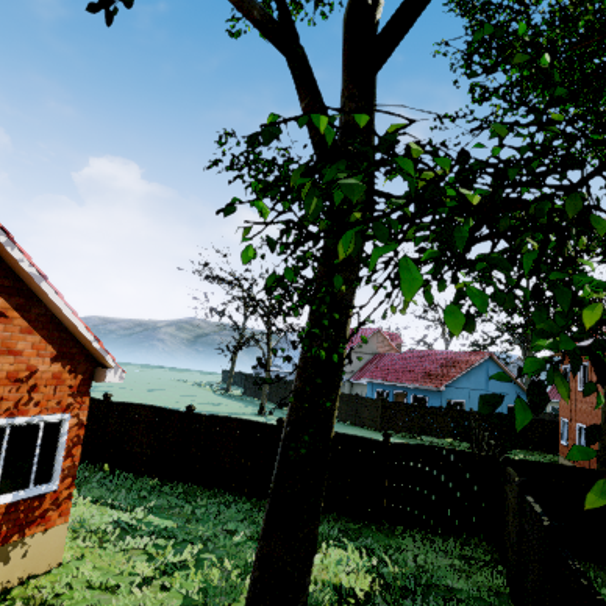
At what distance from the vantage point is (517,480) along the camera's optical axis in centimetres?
976

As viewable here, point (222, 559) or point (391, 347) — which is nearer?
point (222, 559)

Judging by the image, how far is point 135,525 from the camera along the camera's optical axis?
489 inches

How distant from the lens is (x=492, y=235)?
314 centimetres

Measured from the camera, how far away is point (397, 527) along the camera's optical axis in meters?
14.4

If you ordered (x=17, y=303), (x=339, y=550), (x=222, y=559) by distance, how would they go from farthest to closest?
(x=339, y=550)
(x=222, y=559)
(x=17, y=303)

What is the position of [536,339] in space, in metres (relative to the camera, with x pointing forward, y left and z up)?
(2.39, -1.12, -0.17)

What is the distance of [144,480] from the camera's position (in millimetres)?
15953

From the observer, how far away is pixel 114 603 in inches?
326

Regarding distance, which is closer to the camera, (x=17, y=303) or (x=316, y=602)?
(x=17, y=303)

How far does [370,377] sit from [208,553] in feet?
121

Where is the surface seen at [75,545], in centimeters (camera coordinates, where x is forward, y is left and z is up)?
(1041, 465, -496)

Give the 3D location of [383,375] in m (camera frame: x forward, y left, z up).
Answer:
(46.33, -7.44, -6.61)

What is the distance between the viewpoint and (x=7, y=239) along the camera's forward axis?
305 inches

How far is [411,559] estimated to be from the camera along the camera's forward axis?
11.6m

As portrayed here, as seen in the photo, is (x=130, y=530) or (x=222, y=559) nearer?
(x=222, y=559)

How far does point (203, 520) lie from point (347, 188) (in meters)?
13.8

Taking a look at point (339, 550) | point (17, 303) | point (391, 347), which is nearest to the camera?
point (17, 303)

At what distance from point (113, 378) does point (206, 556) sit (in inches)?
172

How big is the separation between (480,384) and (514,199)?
1512 inches

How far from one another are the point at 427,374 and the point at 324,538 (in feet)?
102

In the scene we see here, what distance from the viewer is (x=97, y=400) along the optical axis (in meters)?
17.9

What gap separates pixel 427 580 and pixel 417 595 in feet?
3.57
